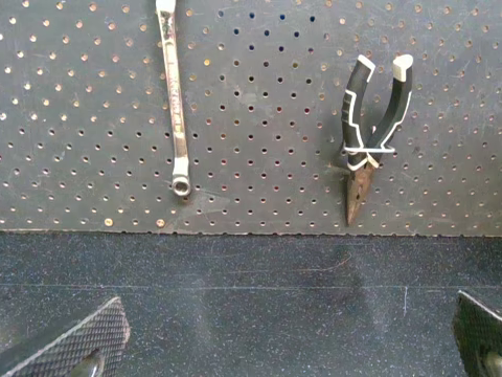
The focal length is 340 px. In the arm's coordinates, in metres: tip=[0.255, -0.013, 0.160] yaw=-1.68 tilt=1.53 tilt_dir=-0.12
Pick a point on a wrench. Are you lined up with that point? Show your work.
Wrench: at (173, 94)
Going straight down, the gripper lands: below the picture
Error right in the picture ~ -0.109 m
Error up in the picture ~ 0.224 m
Picture right, in the arm's axes = (cos(yaw), sin(yaw)) = (cos(-1.68), sin(-1.68)) = (-0.109, -0.994)
Picture up, in the arm's axes = (-sin(yaw), cos(yaw)) = (0.994, -0.109)
Move = error right * picture right + error up * picture up = -0.109 * (-0.109, -0.994) + 0.224 * (0.994, -0.109) = (0.235, 0.084) m
Target = tip + move = (0.255, -0.013) + (0.235, 0.084) = (0.490, 0.071) m
Distance to move = sqrt(0.235**2 + 0.084**2) = 0.250 m
Lined up (within 0.02 m)? 0.250 >= 0.02, so no
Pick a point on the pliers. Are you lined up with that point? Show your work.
Pliers: at (352, 122)
Going straight down, the gripper lands: below the picture
Error right in the picture ~ 0.046 m
Error up in the picture ~ 0.203 m
Picture right, in the arm's axes = (cos(yaw), sin(yaw)) = (cos(-1.68), sin(-1.68)) = (-0.109, -0.994)
Picture up, in the arm's axes = (-sin(yaw), cos(yaw)) = (0.994, -0.109)
Move = error right * picture right + error up * picture up = 0.046 * (-0.109, -0.994) + 0.203 * (0.994, -0.109) = (0.197, -0.068) m
Target = tip + move = (0.255, -0.013) + (0.197, -0.068) = (0.452, -0.081) m
Distance to move = sqrt(0.197**2 + (-0.068)**2) = 0.208 m
Lined up (within 0.02 m)? 0.208 >= 0.02, so no
